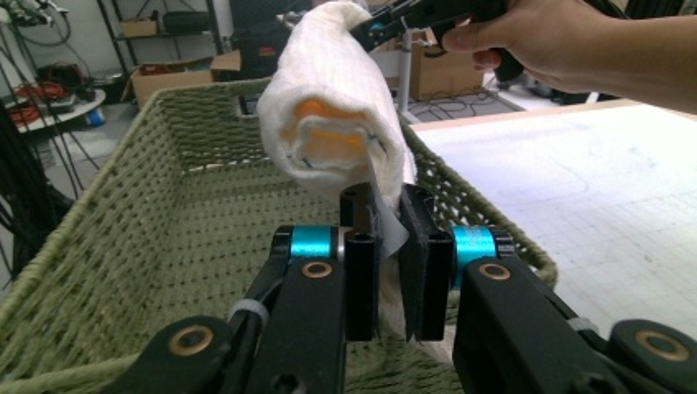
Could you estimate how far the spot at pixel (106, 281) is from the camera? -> 24.9 cm
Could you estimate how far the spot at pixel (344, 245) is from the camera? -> 8.1 cm
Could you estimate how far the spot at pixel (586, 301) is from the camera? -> 30.3 cm
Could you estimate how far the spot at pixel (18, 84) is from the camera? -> 214.6 cm
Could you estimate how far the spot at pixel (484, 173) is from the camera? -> 48.5 cm
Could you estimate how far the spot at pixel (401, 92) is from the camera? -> 214.4 cm
